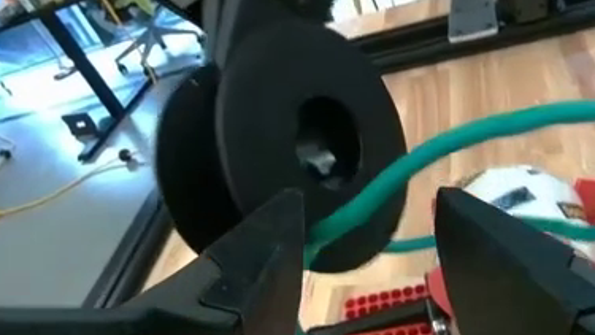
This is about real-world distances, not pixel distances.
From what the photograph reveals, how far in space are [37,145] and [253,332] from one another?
141.80 inches

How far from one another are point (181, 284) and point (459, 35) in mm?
526

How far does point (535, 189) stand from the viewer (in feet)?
0.854

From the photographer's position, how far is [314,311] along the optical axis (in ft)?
1.230

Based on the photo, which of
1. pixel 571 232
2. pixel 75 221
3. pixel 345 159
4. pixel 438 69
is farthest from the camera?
pixel 75 221

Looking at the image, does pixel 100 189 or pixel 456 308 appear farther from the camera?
pixel 100 189

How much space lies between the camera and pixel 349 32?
67.1 cm

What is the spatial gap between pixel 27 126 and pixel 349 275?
3.753 m

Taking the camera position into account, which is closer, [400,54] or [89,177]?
[400,54]

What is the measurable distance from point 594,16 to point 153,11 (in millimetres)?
3249

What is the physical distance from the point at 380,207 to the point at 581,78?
395 mm

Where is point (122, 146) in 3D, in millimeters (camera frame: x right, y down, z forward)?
(-925, -113, 2759)

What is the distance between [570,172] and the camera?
14.64 inches

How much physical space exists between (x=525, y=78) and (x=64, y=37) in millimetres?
2712

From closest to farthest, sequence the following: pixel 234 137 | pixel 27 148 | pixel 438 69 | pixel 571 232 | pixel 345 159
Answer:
pixel 234 137
pixel 345 159
pixel 571 232
pixel 438 69
pixel 27 148

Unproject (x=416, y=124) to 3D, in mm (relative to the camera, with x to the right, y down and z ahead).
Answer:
(115, -41, 489)

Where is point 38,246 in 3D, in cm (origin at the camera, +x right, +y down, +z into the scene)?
(-113.3, 34.5, 231.2)

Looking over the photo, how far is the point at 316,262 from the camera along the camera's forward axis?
0.125m

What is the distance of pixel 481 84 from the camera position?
496mm

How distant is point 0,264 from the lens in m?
2.336

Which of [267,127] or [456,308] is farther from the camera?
[267,127]

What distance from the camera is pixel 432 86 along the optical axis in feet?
1.731

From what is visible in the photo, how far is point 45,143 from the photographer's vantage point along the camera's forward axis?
10.609ft
